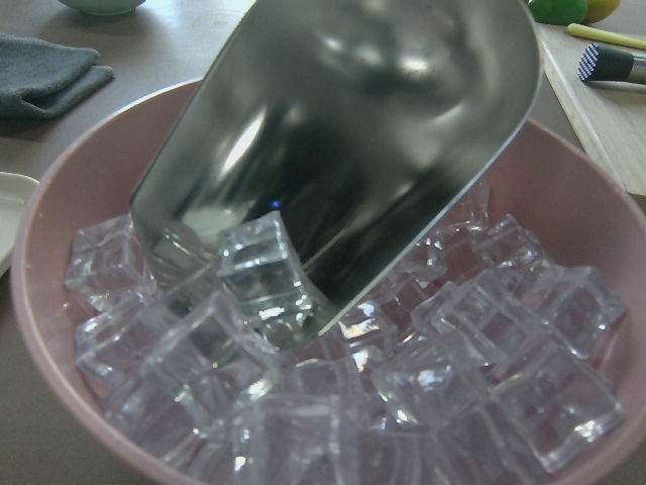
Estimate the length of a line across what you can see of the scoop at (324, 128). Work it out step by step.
Physical size ≈ 9.0 cm
Opposite edges: (218, 56), (445, 210)
Size in the image = √((445 - 218)² + (210 - 56)²) = 274 px
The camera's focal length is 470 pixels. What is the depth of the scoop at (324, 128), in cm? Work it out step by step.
Depth = focal length · physical size / size in the image = 470 · 9.0 / 274 = 15.4 cm
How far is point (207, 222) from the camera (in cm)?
14.9
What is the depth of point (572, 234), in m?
0.198
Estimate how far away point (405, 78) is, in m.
0.169
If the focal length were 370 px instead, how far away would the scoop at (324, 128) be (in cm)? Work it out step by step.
Depth = focal length · physical size / size in the image = 370 · 9.0 / 274 = 12.2 cm
